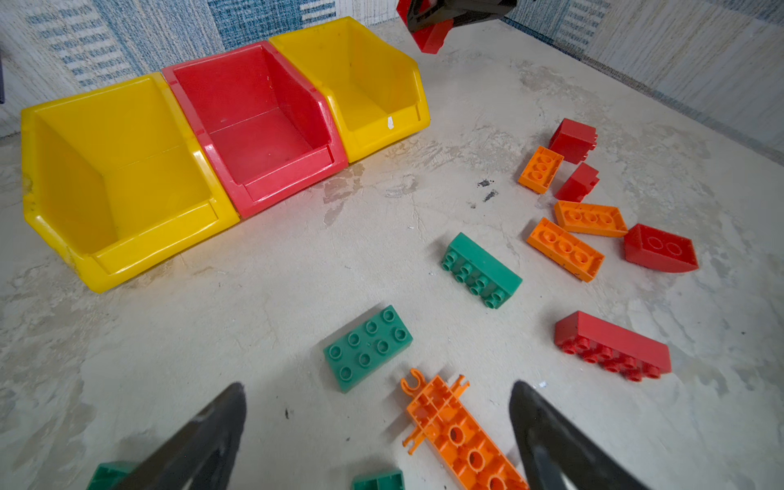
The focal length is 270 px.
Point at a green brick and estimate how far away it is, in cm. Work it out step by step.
Position in the image: (374, 342)
Edge pixels: (333, 372), (404, 325)
Span in pixels = sqrt((404 - 333)**2 + (372 - 325)**2) = 85 px
Real span ~ 6.2 cm
Distance = focal length * real span / span in pixels = 270 * 6.2 / 85 = 19.7 cm
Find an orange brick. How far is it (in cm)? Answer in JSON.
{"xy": [551, 239], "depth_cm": 27.8}
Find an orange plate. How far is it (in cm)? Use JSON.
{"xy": [540, 170], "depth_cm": 32.5}
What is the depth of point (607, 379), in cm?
22.0
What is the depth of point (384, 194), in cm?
31.4
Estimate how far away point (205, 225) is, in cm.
24.6
